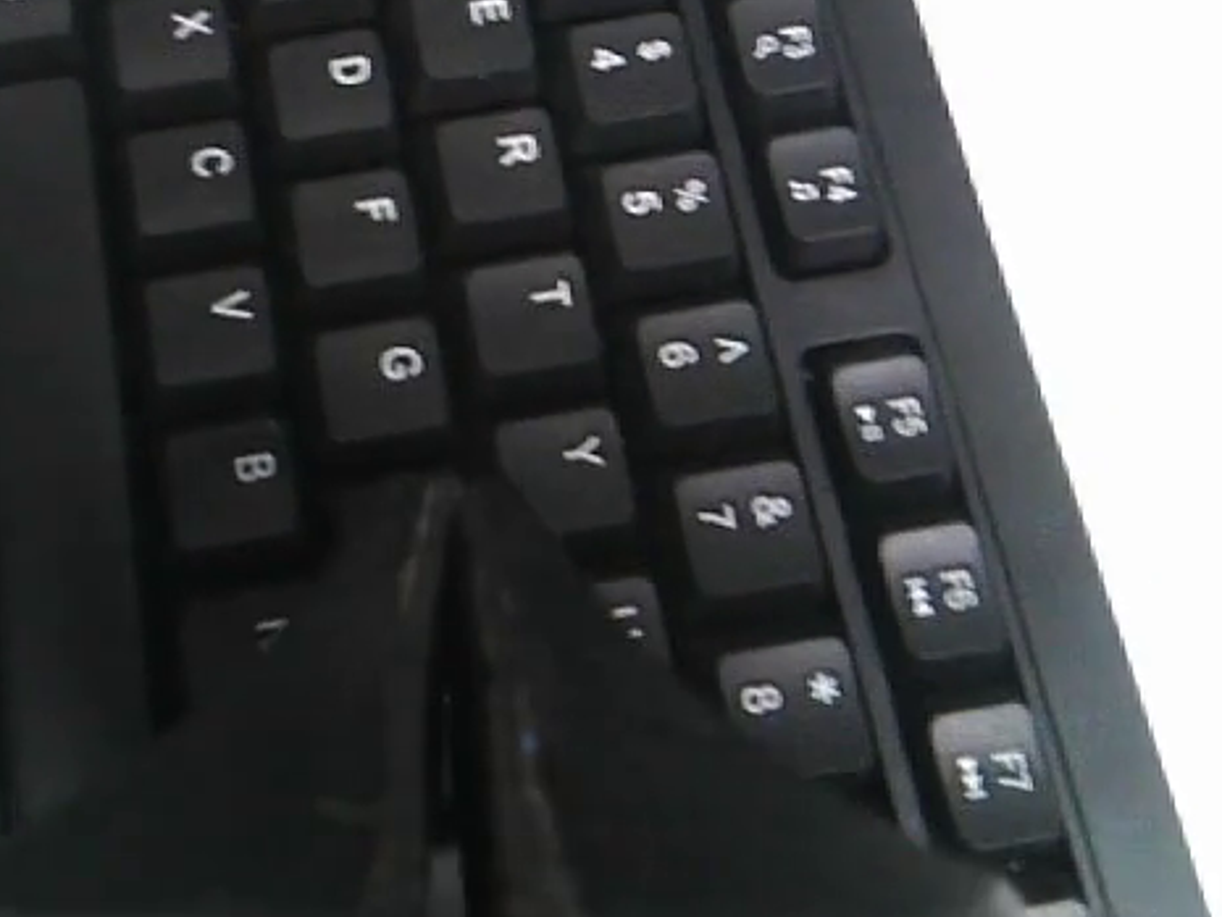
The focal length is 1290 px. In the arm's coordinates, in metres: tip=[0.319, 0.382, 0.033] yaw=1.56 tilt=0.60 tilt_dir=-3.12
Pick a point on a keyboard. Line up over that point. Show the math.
Keyboard: at (361, 95)
Going straight down, the gripper lands at: (446, 638)
Gap right in the picture ≈ -0.012 m
Gap up in the picture ≈ 0.065 m
Picture right, in the arm's axes = (cos(yaw), sin(yaw)) = (cos(1.56), sin(1.56)) = (0.011, 1.000)
Picture up, in the arm's axes = (-sin(yaw), cos(yaw)) = (-1.000, 0.011)
Move = gap right * picture right + gap up * picture up = -0.012 * (0.011, 1.000) + 0.065 * (-1.000, 0.011) = (-0.065, -0.011) m
Goal = tip + move = (0.319, 0.382) + (-0.065, -0.011) = (0.254, 0.371) m
Length of the move = sqrt((-0.065)^2 + (-0.011)^2) = 0.066 m
Lined up to begin with (within 0.02 m)? 0.066 >= 0.02, so no
